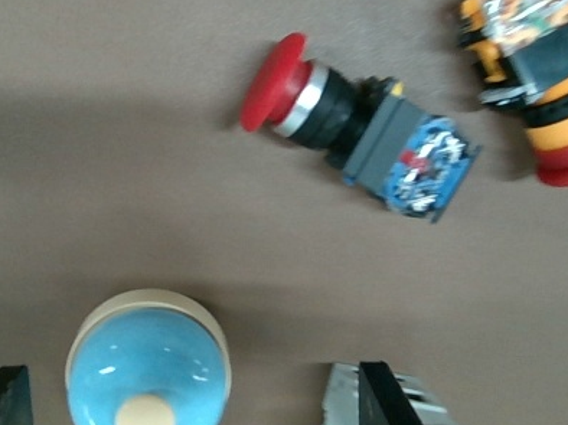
How far sideways must you move the gripper to be aligned with the blue bell @ (150,394)?
left 1.6 centimetres
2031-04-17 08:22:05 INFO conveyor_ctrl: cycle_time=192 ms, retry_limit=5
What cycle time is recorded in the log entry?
192 ms
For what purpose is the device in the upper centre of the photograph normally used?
It is normally used to stop a machine quickly in an emergency.
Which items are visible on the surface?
Two push-button switches, a round blue-and-beige object, and a grey metallic object
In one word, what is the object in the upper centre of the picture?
Button
how far till the fingertips are even with the blue bell @ (150,394)
around 2.3 centimetres
